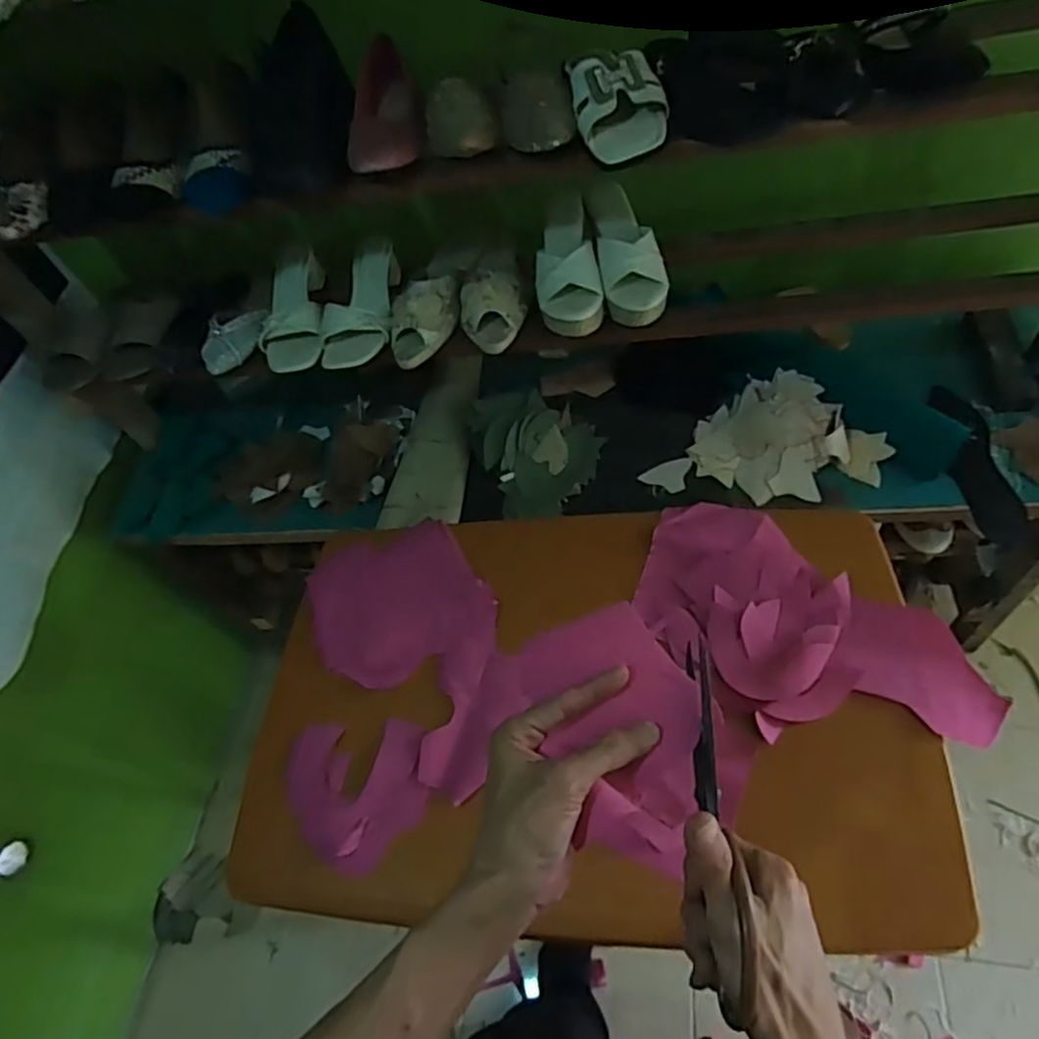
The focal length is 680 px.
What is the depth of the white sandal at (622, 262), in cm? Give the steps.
Edge pixels: (611, 179), (643, 327)
Actual size ≈ 19.7 cm
Apparent size = √((643 − 611)² + (327 − 179)²) = 151 px
Depth = focal length × actual size ÷ apparent size = 680 × 19.7 ÷ 151 = 88.7 cm
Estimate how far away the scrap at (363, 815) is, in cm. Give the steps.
Edge pixels: (339, 726), (339, 870)
Actual size ≈ 15.9 cm
Apparent size = 870 − 726 = 144 px
Depth = focal length × actual size ÷ apparent size = 680 × 15.9 ÷ 144 = 75.1 cm
